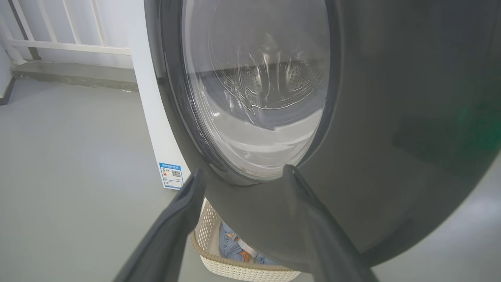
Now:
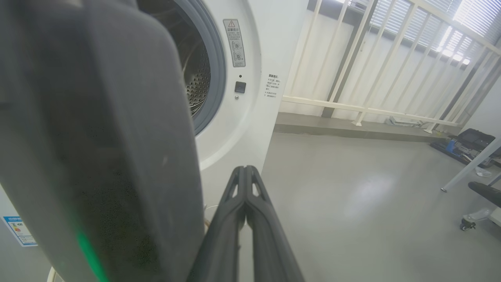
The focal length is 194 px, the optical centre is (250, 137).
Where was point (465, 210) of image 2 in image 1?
out of view
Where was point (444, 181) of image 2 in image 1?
out of view
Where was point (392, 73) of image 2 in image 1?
out of view
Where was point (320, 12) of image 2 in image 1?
out of view
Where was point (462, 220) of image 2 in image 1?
out of view
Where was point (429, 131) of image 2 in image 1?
out of view
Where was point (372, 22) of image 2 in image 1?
out of view
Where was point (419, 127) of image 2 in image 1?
out of view
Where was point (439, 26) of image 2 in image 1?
out of view
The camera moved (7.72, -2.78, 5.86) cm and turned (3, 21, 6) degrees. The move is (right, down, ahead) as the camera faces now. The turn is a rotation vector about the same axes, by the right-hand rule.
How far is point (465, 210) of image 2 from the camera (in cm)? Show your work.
In image 1: out of view, so can't triangulate
Depth ≈ 97.5 cm
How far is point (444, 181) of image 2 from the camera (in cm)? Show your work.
In image 1: out of view, so can't triangulate
Depth ≈ 120.3 cm
